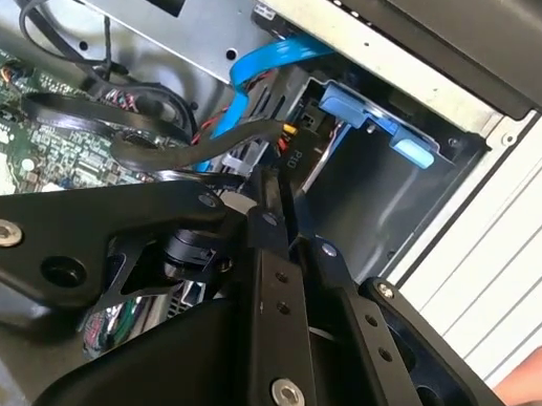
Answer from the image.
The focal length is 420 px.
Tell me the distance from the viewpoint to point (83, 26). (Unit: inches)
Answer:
10.7in
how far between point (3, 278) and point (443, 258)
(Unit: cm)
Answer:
35.6cm
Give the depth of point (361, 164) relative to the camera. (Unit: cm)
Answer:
24.5cm
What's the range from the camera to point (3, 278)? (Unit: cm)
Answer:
6.3cm
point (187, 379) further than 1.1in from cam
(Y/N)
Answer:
Y
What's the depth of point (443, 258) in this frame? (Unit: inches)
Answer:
14.2in
